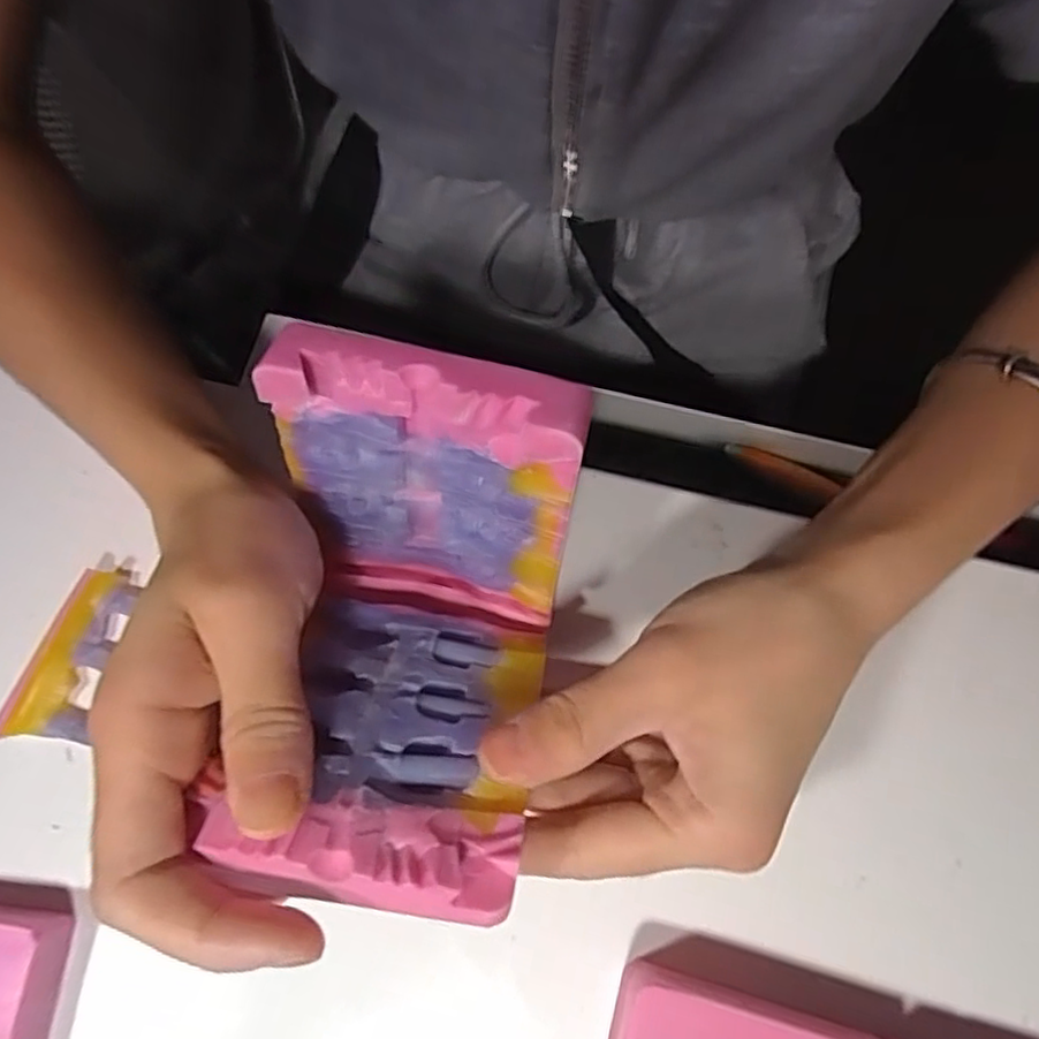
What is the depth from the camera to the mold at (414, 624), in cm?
19.5
